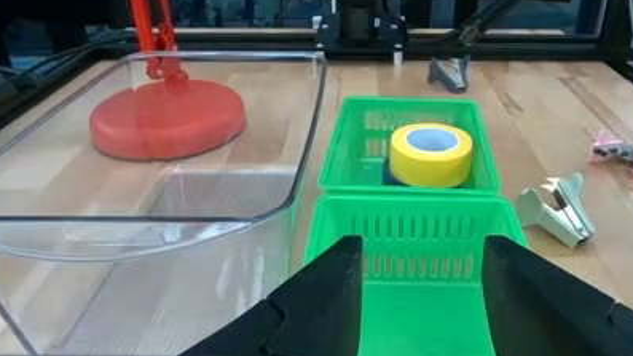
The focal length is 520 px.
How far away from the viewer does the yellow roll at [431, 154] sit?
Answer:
Close to 36.6 centimeters.
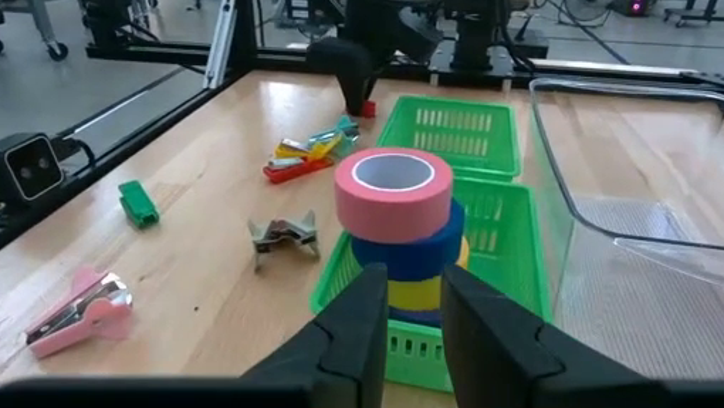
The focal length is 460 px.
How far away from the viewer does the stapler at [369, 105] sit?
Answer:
Close to 57.3 centimeters.
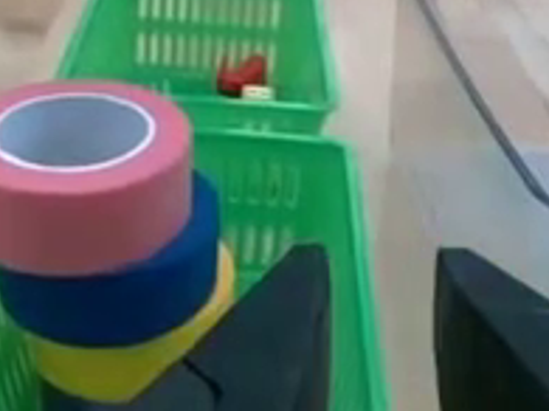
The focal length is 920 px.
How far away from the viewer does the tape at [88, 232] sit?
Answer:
Close to 21.9 centimeters.
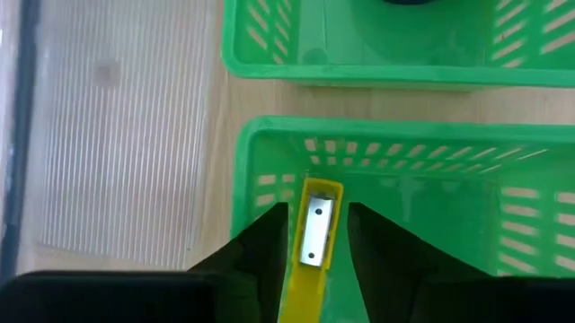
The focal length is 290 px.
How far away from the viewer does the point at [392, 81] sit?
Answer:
Close to 8.7 centimeters.
